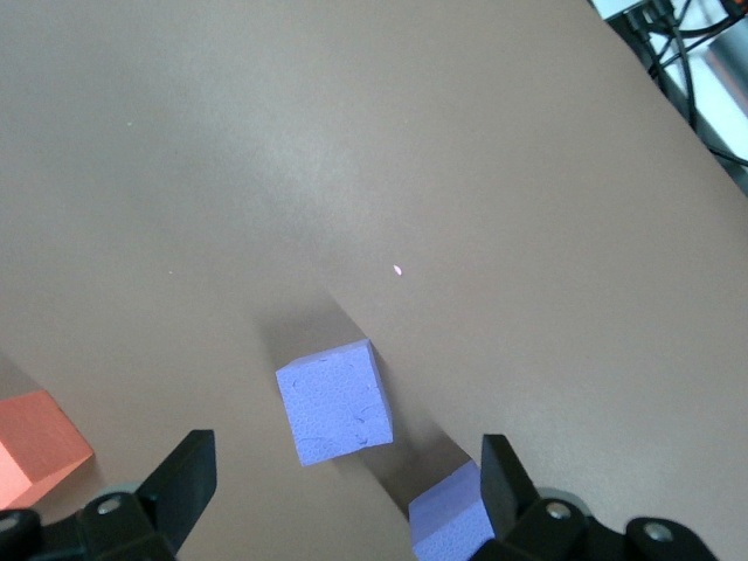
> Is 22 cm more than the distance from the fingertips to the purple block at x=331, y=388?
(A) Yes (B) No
A
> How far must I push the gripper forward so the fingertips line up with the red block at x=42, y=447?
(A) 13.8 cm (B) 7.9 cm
A
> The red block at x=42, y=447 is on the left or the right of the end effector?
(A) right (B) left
B
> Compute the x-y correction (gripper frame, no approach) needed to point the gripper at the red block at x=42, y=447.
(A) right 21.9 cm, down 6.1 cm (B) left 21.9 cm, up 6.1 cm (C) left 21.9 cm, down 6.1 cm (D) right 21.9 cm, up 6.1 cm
C
